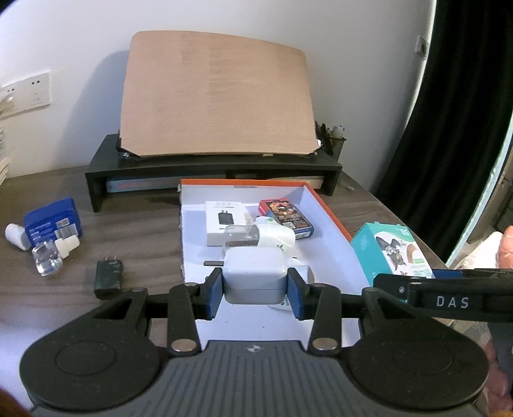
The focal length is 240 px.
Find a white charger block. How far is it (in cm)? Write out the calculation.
Location: (253, 271)
Endpoints: (222, 275), (286, 275)
Span in the image = 286 - 222 = 64 px
Physical span ~ 3.7 cm
Distance from the camera = focal length * physical span / span in the image = 240 * 3.7 / 64 = 13.9 cm
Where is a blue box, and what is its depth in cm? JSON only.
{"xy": [383, 248], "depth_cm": 18.8}
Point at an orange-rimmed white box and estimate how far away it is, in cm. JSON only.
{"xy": [328, 252], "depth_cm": 35.8}
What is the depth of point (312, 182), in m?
0.51
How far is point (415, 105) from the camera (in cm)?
64.8
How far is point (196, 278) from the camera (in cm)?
28.1
